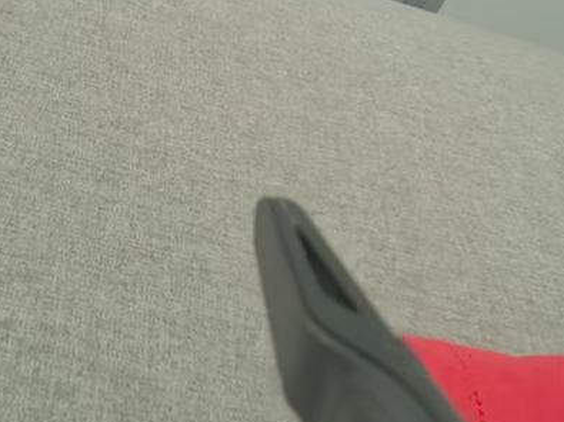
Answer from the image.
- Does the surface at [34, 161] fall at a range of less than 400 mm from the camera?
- yes
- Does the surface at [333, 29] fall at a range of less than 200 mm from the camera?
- no
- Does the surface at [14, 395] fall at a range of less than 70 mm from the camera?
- no
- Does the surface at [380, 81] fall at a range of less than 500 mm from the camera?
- yes
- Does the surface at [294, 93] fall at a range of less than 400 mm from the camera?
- yes
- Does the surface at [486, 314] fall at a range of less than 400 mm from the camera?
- yes
